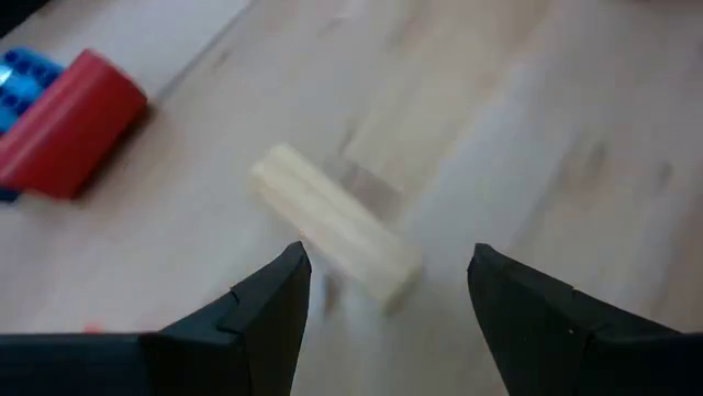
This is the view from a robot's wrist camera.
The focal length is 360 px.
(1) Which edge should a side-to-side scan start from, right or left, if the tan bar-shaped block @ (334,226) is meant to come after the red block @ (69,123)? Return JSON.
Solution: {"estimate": "left"}
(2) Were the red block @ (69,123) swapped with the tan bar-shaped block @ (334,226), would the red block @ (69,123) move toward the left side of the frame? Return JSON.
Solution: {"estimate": "no"}
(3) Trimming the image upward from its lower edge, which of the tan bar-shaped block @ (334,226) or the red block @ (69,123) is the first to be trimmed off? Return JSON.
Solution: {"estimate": "the tan bar-shaped block"}
